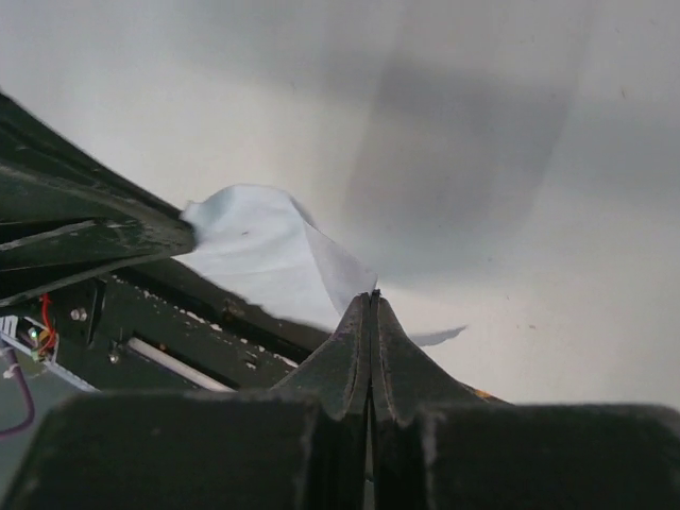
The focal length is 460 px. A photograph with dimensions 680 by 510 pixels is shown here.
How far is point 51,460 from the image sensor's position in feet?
0.105

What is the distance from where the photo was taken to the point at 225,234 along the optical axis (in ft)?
0.616

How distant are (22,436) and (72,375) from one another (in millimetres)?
105

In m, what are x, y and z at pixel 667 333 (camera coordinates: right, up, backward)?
(0.198, -0.047, -0.260)

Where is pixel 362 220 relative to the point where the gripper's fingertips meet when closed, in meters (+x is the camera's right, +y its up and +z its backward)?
(0.008, 0.043, -0.192)

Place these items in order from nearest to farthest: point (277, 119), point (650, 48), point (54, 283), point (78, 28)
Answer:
point (54, 283) < point (650, 48) < point (277, 119) < point (78, 28)

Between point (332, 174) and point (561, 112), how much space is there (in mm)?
164

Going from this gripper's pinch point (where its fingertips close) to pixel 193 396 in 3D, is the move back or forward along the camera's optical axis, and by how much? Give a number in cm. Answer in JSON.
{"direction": "back", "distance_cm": 11.5}

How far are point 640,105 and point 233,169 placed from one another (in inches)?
11.68

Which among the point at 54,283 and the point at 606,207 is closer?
the point at 54,283

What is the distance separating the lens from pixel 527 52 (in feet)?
0.925

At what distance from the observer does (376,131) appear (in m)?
0.330

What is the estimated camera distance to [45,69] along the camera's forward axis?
47.5 centimetres

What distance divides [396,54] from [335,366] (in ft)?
0.932

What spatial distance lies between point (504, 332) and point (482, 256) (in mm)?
53

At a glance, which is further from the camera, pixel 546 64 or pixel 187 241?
pixel 546 64

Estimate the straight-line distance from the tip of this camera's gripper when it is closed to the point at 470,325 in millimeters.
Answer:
185

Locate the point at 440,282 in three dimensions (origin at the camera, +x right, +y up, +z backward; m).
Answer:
(0.071, -0.019, -0.319)

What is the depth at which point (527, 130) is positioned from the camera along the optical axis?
0.286 m

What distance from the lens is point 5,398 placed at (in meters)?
0.540

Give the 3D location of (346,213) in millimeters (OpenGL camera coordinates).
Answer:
(6, 32, -346)

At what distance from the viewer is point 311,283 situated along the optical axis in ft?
0.552

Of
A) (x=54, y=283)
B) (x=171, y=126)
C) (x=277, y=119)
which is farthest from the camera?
(x=171, y=126)

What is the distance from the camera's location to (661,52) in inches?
9.86

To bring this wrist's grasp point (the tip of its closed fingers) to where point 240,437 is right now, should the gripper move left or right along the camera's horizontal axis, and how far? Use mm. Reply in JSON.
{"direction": "left", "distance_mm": 17}

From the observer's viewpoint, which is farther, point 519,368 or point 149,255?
point 519,368

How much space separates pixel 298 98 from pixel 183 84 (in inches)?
4.53
